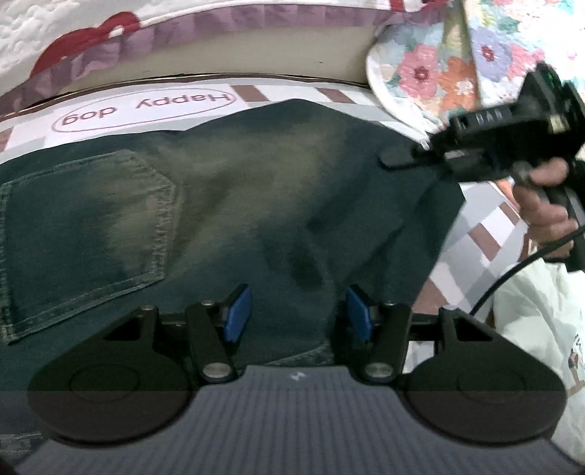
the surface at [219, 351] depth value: 7.2 centimetres
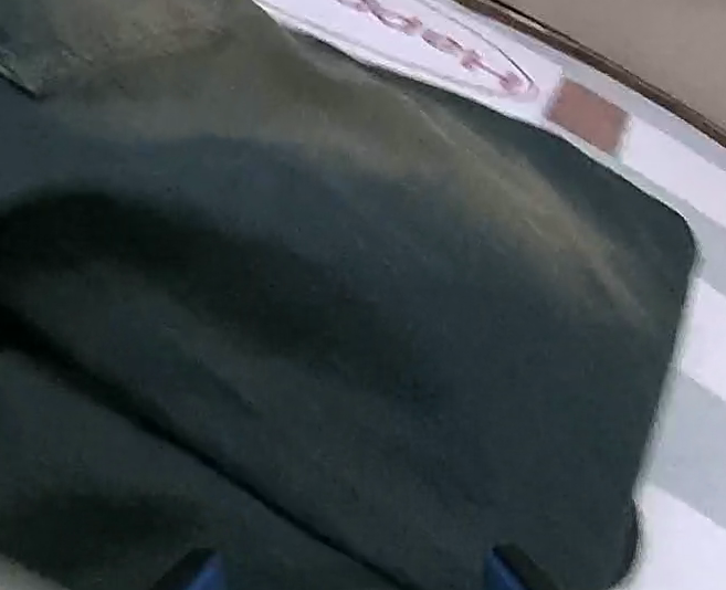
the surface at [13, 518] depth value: 15.7 centimetres
